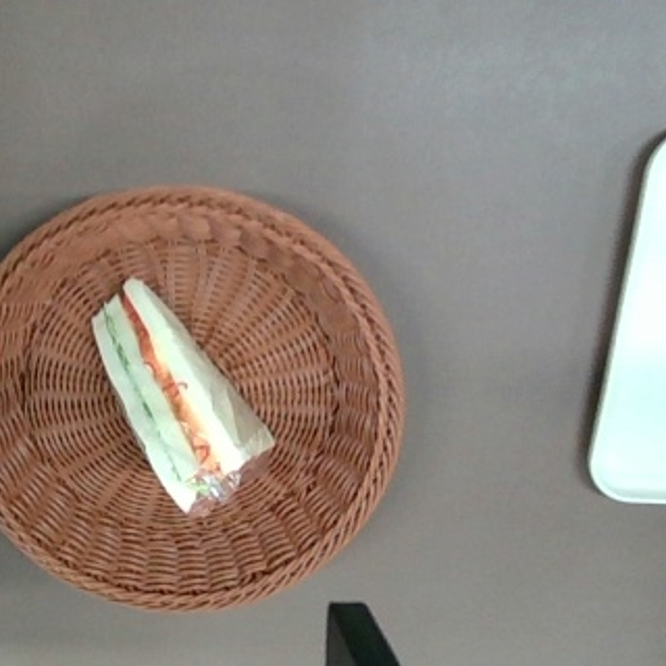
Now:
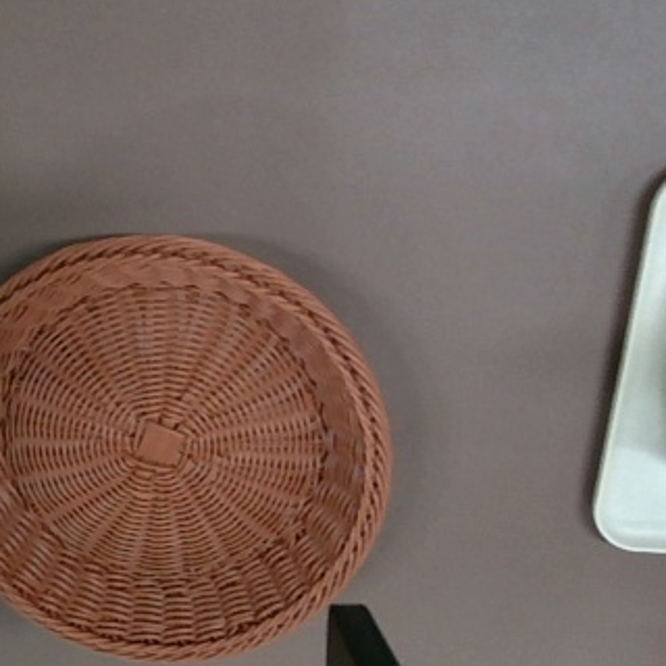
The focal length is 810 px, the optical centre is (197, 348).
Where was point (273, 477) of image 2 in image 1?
[286, 430]
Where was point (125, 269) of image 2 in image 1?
[151, 220]
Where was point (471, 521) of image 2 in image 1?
[473, 474]
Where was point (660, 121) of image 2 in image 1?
[655, 88]
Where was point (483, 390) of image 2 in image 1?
[487, 345]
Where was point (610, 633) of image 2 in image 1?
[603, 584]
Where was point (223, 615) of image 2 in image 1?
[236, 565]
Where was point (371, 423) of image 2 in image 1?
[386, 371]
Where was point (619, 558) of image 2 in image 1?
[612, 510]
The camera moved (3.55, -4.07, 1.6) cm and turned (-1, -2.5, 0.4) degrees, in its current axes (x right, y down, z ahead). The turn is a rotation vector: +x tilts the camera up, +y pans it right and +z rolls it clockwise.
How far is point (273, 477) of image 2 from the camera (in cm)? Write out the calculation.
Same point in image 1: (286, 430)
Lens distortion: small
Without the rotation = (286, 430) rotated by (1, 2.5, -0.4) degrees = (322, 415)
Shift in y = 415 - 477 = -62 px
Pixels from centre = 415 - 348 = 67 px
Depth = (focal length · move down - pixels from centre · move ahead) / shift = (810 · (-4.07) - 67 · 1.6) / (-62) = (-3296.7 - 107.2) / (-62) = -3403.9 / (-62) = 54.9 cm
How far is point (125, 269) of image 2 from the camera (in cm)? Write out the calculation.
Same point in image 1: (151, 220)
Lens distortion: small
Without the rotation = (151, 220) rotated by (1, 2.5, -0.4) degrees = (185, 206)
Shift in y = 206 - 269 = -63 px
Pixels from centre = 206 - 348 = -142 px
Depth = (focal length · move down - pixels from centre · move ahead) / shift = (810 · (-4.07) - (-142) · 1.6) / (-63) = (-3296.7 - (-227.2)) / (-63) = -3069.5 / (-63) = 48.7 cm
